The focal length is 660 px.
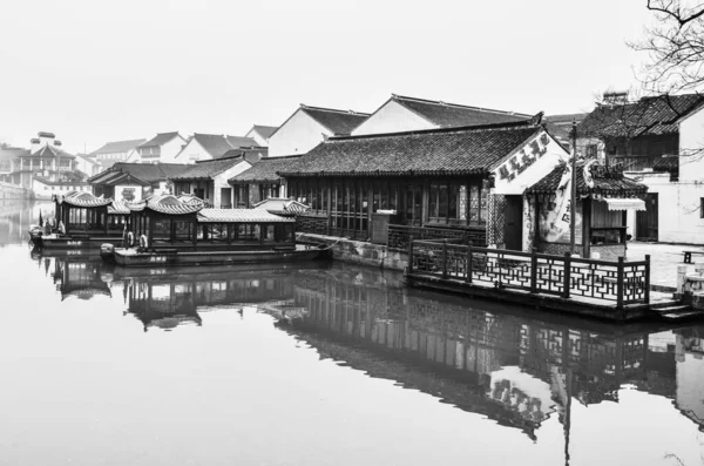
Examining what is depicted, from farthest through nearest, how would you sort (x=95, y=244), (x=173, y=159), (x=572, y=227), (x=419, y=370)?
(x=173, y=159) > (x=95, y=244) > (x=572, y=227) > (x=419, y=370)

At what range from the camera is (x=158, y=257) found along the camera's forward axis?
2064cm

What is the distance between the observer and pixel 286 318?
1353 cm

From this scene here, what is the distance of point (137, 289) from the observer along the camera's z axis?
16797mm

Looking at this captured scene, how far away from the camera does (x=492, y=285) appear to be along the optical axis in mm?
15102

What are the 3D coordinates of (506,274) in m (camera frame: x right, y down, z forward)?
(3.51, 0.93, 15.04)

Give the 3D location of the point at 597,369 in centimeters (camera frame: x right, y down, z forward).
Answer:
(366, 203, 984)

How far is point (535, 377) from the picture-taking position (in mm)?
9398

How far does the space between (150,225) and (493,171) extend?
1092 cm

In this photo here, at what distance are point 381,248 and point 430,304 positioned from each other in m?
7.07

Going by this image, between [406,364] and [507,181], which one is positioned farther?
[507,181]

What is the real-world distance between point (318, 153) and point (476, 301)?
48.3 feet

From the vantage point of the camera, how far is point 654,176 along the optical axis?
1008 inches

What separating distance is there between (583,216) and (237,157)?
2472 centimetres

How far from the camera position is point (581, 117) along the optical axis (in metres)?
50.9

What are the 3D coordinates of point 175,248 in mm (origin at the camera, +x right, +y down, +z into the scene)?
(-5676, 490, 21250)

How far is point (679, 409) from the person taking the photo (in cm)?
811

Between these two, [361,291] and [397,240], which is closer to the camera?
[361,291]

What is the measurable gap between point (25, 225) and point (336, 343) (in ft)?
109

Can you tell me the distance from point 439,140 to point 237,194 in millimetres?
16803

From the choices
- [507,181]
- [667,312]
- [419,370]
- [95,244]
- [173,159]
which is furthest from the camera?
[173,159]

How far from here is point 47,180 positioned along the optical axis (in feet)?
247

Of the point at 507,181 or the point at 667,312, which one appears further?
the point at 507,181
